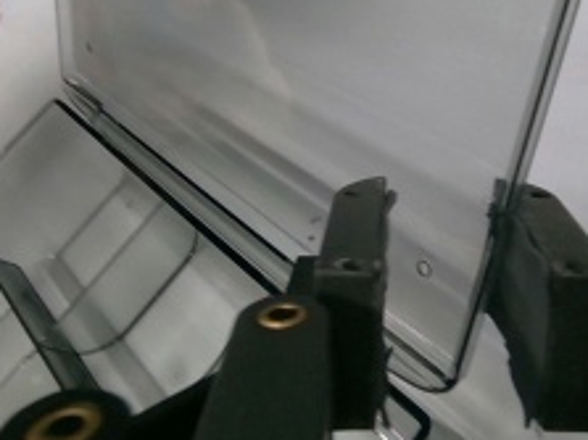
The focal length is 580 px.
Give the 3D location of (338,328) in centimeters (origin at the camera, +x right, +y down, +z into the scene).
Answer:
(0.6, 1.4, 7.3)

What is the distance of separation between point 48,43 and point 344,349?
336mm

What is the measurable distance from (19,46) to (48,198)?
0.150 meters

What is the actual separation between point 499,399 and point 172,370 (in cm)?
10.2

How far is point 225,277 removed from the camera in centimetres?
19.7

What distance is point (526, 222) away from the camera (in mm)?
83

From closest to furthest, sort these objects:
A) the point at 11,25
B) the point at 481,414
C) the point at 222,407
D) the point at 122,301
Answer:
the point at 222,407, the point at 481,414, the point at 122,301, the point at 11,25

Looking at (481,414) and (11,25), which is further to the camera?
(11,25)

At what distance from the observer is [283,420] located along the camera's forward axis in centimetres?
5.3

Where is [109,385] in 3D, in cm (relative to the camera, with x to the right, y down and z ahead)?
(-5.8, 5.3, 19.9)

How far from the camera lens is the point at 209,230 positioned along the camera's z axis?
0.482 feet

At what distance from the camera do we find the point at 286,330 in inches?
2.66

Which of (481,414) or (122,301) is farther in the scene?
(122,301)

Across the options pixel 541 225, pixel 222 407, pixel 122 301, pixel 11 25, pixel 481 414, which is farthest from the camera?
pixel 11 25

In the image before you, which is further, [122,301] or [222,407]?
[122,301]

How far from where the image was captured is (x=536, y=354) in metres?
0.074

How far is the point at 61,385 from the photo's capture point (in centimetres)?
19.8

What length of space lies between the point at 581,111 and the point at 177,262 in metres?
0.144

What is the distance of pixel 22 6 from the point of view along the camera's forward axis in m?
0.394

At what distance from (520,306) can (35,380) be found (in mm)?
190

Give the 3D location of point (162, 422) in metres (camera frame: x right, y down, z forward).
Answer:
(-0.014, 0.022, 0.066)

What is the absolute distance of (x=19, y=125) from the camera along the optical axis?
32.0 cm

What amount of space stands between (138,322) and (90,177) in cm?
8.3
